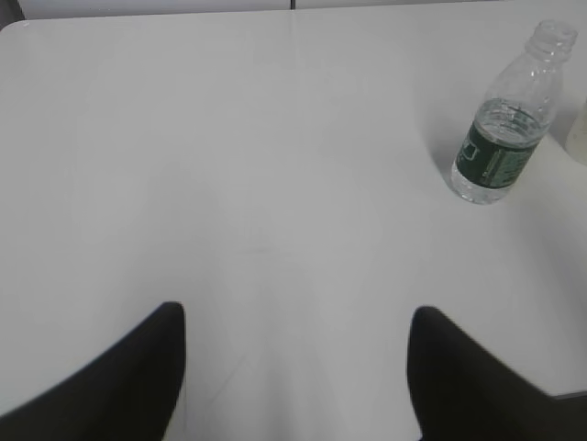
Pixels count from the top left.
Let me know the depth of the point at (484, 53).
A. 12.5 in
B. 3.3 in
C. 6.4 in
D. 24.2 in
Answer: D
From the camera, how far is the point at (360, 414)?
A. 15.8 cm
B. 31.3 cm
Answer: B
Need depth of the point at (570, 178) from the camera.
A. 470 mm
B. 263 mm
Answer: A
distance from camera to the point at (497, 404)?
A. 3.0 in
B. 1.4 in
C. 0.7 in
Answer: A
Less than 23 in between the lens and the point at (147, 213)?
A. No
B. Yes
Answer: B
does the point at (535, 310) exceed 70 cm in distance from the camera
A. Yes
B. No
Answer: B
